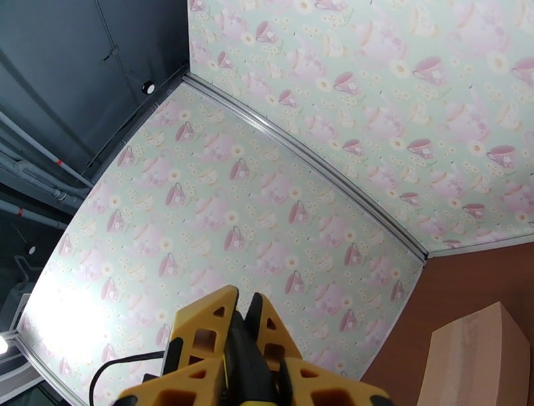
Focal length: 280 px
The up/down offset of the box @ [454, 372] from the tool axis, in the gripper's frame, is 0.188 metres down.
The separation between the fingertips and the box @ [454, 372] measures 0.315 metres.
